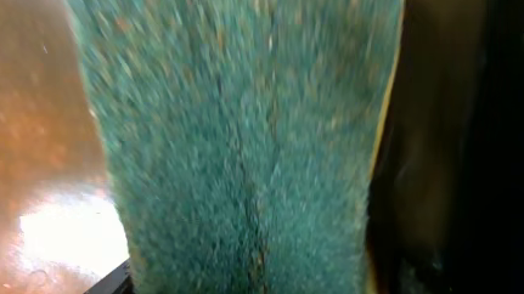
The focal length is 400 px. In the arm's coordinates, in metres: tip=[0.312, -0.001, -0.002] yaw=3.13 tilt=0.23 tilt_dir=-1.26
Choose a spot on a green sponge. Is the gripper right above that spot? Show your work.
Green sponge: pixel (241, 52)
Where the gripper would land: (273, 267)
Error right in the image ≈ -0.006 m
Error up in the image ≈ 0.052 m
Image right, in the arm's axes = (cos(yaw), sin(yaw)) = (cos(3.13), sin(3.13)) = (-1.000, 0.012)
Image up, in the arm's axes = (-sin(yaw), cos(yaw)) = (-0.012, -1.000)
Move = error right · image right + error up · image up = -0.006 · (-1.000, 0.012) + 0.052 · (-0.012, -1.000) = (0.005, -0.052) m
Goal = tip + move = (0.312, -0.001) + (0.005, -0.052) = (0.317, -0.053) m
Distance to move = √(0.005² + (-0.052)²) = 0.052 m
Lined up (within 0.02 m)? 0.052 ≥ 0.02, so no
